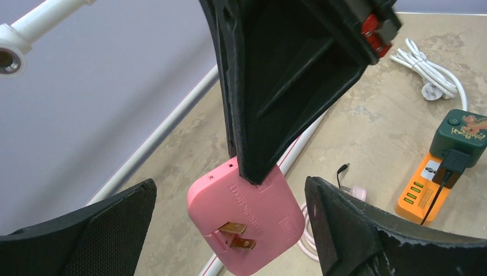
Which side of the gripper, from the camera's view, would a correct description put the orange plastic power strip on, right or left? Right
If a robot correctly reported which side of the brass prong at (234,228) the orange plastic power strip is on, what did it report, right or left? Right
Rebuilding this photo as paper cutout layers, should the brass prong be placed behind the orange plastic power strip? No
